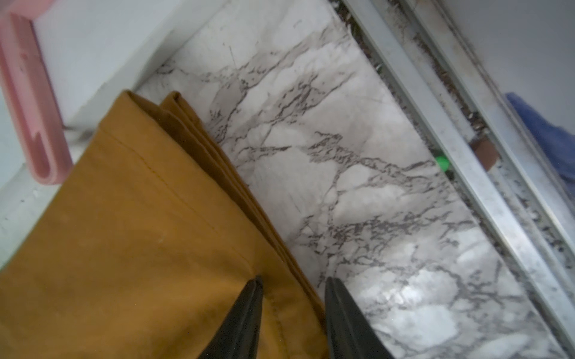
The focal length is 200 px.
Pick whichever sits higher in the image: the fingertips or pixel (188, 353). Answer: The fingertips are higher in the image.
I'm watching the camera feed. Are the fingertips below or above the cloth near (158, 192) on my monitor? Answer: The fingertips appear below the cloth near (158, 192) in the shot.
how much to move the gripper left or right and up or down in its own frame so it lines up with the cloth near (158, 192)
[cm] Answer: It's 7.1 centimetres to the left and 3.6 centimetres up.
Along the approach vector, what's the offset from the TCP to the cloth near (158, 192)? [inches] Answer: Looks like 1.0 inches.
